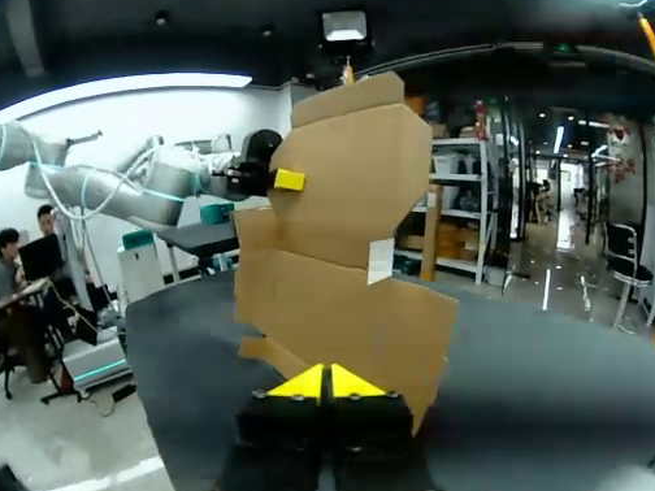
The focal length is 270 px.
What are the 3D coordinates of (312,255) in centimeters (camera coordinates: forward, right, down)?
(34.2, -1.9, 1.2)

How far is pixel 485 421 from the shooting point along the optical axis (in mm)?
238

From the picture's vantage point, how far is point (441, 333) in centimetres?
20.4

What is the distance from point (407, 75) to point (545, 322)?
11.850 feet

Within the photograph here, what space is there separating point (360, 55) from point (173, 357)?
142.9 centimetres

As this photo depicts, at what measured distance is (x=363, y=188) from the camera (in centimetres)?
27.8

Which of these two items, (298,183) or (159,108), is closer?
(298,183)

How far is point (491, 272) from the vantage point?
233.7 cm

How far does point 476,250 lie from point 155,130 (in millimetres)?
3743

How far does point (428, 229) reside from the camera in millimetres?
2538

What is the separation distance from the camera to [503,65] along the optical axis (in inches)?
90.68

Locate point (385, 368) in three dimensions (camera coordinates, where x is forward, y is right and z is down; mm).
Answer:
(253, 59, 124)

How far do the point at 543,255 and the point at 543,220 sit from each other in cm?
248.4

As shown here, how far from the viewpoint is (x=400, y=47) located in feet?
8.528

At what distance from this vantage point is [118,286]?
7.697 feet

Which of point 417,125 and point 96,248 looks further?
point 96,248

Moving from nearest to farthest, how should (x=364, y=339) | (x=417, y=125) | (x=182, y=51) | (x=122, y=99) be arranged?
(x=417, y=125)
(x=364, y=339)
(x=122, y=99)
(x=182, y=51)

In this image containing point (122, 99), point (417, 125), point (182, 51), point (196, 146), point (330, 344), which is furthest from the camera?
point (182, 51)

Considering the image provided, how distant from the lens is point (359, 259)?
28.5cm

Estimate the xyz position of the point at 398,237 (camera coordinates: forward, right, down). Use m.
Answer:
(3.201, 0.851, -0.106)

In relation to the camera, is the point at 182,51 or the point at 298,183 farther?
the point at 182,51

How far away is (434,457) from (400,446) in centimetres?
24.2

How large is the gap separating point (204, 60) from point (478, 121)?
127.04 inches
